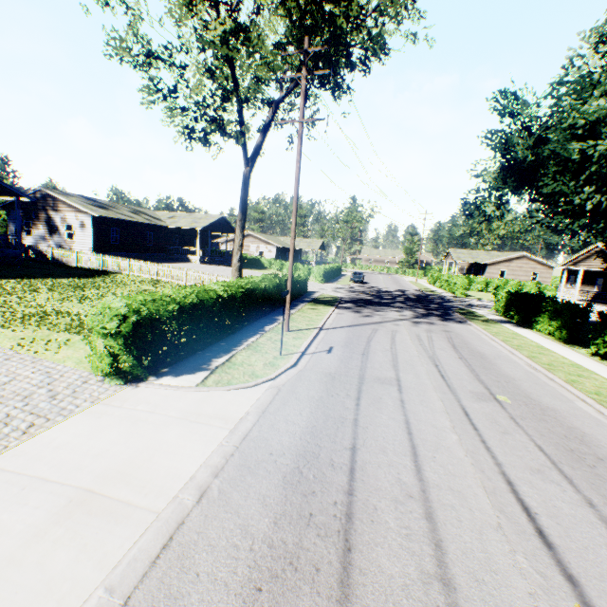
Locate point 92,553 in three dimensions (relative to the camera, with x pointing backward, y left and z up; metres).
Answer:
(-3.57, 2.48, -2.94)

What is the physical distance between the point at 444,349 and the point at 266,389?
8.90m

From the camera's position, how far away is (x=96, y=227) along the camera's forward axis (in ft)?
94.7

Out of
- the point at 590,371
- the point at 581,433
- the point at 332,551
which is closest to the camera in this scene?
the point at 332,551

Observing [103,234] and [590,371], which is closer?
[590,371]

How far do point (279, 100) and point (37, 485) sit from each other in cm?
2058

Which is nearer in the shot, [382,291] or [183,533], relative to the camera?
[183,533]

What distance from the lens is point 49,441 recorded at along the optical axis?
5465 millimetres

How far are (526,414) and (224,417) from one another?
7.69m

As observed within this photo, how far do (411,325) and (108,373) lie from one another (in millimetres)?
15135

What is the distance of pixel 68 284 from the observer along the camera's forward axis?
17.1 meters

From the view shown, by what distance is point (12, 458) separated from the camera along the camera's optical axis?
5.00 metres

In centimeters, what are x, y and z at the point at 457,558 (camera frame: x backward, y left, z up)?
(-390, -198, -327)

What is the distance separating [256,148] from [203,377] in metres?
15.1

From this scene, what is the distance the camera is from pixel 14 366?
7.81m

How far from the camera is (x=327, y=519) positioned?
14.1ft

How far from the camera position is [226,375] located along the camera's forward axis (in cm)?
869

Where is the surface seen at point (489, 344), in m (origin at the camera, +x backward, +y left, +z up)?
(-14.91, -9.16, -2.03)

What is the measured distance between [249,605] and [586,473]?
6.45 meters

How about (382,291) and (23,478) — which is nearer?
(23,478)

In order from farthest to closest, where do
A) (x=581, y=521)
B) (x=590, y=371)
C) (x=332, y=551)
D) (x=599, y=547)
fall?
(x=590, y=371) > (x=581, y=521) > (x=599, y=547) > (x=332, y=551)

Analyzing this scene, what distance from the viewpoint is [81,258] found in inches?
961

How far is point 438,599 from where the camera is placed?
339 centimetres
